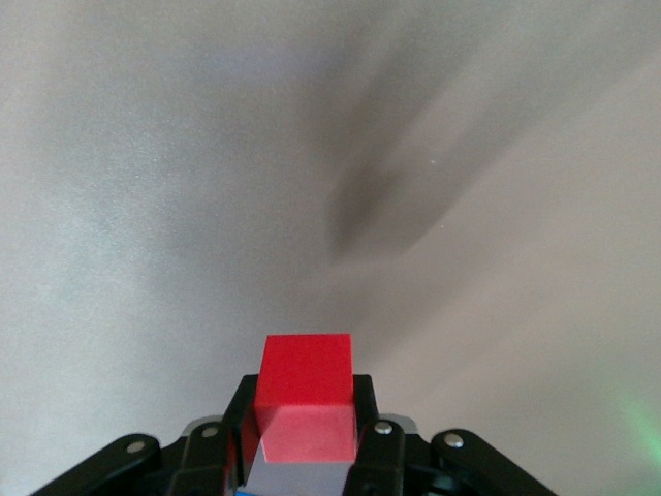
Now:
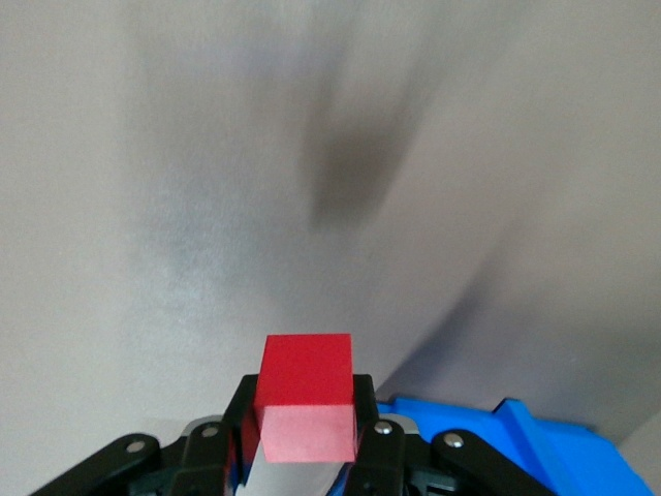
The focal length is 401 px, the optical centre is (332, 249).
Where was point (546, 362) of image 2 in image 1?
[335, 480]
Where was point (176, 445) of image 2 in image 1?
on the gripper
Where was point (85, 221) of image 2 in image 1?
out of view
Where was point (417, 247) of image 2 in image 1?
[227, 398]
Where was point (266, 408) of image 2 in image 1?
moved
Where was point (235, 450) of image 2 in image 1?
on the gripper
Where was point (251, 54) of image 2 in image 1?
[87, 259]
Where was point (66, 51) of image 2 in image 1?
out of view
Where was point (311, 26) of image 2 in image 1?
[144, 254]
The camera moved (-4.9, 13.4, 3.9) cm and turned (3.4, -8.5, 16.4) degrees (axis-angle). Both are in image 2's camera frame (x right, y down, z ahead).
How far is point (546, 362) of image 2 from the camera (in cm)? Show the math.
Same point in image 1: (335, 480)
Lens distortion: small
Corrected for the turn = (335, 480) rotated by (-3.4, 8.5, -16.4) degrees = (469, 499)
Shift in y = 499 - 362 = 137 px
Pixels from centre = 499 - 249 = 250 px
Depth = (focal length · move down - pixels from centre · move ahead) / shift = (401 · 13.4 - 250 · 3.9) / 137 = (5373.4 - 975) / 137 = 4398.4 / 137 = 32.1 cm
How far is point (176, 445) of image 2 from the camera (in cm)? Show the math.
Same point in image 1: it moves with the camera, so can't triangulate
Depth by eye ≈ 11.7 cm
